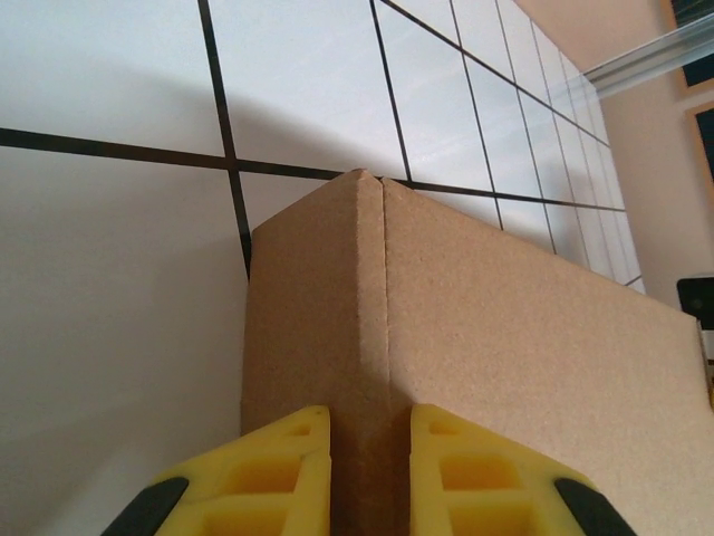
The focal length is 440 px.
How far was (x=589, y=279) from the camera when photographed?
0.178 m

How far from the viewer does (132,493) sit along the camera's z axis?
9.8 cm

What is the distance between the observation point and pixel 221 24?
0.142 meters

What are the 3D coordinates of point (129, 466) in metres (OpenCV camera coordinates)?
(-0.051, 0.044, 0.098)

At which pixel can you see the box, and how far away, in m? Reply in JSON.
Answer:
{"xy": [480, 324], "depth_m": 0.119}

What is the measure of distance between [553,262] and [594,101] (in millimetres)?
607

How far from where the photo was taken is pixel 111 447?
0.096 meters

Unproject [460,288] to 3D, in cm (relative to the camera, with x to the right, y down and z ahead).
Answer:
(2.8, 0.5, 11.7)

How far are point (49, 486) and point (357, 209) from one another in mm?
84

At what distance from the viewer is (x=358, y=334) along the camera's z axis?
9.1cm

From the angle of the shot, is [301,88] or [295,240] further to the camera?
[301,88]

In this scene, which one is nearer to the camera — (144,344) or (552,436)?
(144,344)

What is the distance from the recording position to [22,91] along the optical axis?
0.316 ft

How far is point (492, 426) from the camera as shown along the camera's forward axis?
114 millimetres

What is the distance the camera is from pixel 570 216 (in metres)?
0.419

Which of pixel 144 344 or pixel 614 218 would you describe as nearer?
pixel 144 344

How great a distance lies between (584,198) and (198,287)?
46.9 cm

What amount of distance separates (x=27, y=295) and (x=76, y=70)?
56mm
